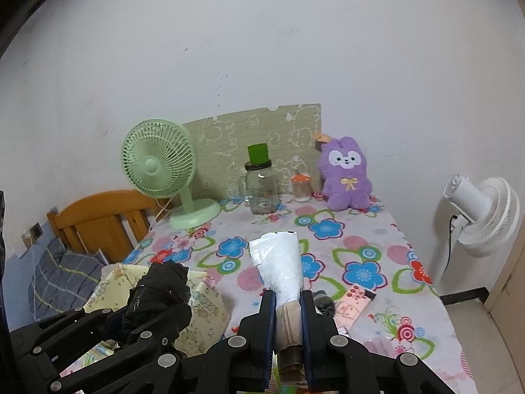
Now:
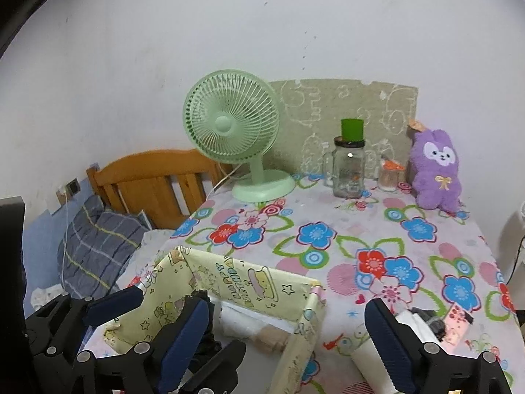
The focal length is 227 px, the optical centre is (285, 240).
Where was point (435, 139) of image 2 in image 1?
[340, 146]
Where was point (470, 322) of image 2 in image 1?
[372, 298]
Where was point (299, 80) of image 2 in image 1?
[216, 116]
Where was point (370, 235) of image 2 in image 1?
hidden
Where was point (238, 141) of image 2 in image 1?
[164, 178]
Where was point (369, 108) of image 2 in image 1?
[278, 131]
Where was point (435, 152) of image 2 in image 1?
[339, 158]
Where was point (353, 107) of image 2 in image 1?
[263, 133]
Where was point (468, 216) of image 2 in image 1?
[382, 209]
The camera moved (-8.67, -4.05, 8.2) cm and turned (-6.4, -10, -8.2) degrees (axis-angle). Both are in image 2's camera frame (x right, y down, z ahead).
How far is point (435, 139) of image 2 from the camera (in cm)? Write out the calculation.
Match in image 1: (340, 146)
Lens distortion: too large to triangulate
Depth by eye: about 44.7 cm
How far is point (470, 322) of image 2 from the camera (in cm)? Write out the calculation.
Match in image 1: (372, 298)
Lens distortion: too large to triangulate
Depth by eye: about 22.7 cm
